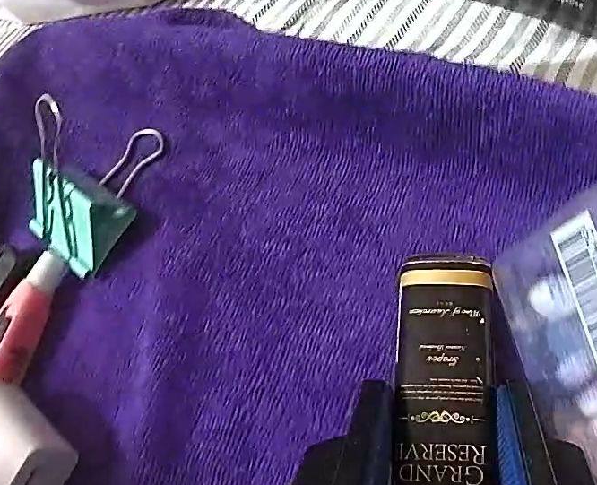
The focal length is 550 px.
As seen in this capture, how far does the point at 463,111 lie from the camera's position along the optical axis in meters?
0.128

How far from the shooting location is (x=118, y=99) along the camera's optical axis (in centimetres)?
18.5

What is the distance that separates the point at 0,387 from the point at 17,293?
34 mm

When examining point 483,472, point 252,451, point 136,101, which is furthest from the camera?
point 136,101

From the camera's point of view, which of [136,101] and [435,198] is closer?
[435,198]

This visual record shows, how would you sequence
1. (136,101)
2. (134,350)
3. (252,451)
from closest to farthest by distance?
1. (252,451)
2. (134,350)
3. (136,101)

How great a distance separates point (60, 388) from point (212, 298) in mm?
57

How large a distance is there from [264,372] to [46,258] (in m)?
0.083

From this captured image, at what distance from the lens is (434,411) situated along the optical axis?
109mm

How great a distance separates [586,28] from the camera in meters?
0.165

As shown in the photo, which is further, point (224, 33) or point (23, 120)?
point (23, 120)

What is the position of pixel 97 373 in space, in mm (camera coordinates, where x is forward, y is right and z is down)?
(152, -61, 37)

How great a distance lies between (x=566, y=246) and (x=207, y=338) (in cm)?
9.4

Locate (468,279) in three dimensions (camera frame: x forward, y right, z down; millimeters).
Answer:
(121, 39, 8)

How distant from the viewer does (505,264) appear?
12.0 cm

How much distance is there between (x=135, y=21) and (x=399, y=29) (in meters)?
0.096

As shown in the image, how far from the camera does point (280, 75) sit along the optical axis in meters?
0.151

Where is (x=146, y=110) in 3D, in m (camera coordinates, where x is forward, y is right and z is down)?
(0.183, -0.054, -0.045)

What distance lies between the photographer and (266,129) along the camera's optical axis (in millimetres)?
164

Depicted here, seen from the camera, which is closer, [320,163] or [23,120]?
[320,163]

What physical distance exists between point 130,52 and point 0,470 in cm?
13.2

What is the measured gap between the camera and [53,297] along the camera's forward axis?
167 mm

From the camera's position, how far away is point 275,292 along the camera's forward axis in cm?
14.7
